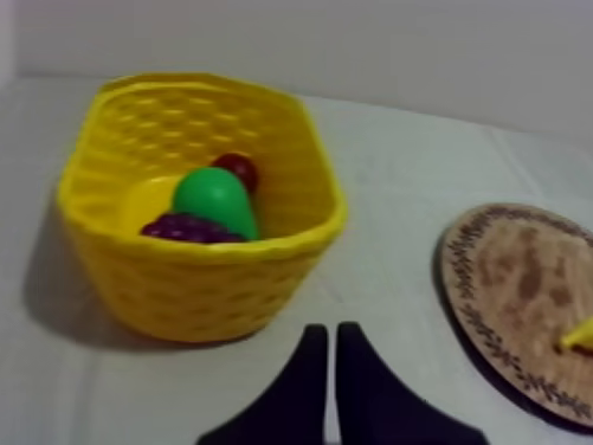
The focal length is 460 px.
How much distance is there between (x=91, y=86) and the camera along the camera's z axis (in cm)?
60.5

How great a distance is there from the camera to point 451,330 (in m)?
0.35

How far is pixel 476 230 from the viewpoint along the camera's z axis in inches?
17.23

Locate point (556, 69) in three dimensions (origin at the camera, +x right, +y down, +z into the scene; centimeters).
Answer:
(41.6, -25.0, 62.1)

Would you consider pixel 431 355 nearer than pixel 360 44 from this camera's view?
Yes

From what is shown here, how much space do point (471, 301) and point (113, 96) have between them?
0.35 meters

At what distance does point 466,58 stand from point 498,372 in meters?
0.49

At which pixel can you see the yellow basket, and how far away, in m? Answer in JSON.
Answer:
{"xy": [210, 290], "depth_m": 0.260}

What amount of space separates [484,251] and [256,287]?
24.9 centimetres

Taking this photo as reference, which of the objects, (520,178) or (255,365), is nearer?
(255,365)

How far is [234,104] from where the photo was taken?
409 mm

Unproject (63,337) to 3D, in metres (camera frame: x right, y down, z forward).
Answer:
(-0.170, 0.083, 0.294)

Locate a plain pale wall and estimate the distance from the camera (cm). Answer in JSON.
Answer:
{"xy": [398, 49], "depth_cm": 61.3}

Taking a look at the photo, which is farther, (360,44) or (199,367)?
(360,44)

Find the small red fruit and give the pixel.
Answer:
[237,169]

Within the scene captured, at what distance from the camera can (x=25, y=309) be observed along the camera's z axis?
306 mm

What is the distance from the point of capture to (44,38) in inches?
22.81

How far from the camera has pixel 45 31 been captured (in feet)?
1.88

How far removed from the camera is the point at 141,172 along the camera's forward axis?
406mm

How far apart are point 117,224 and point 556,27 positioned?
2.174ft

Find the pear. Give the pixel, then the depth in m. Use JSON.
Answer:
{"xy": [216, 201], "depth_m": 0.340}
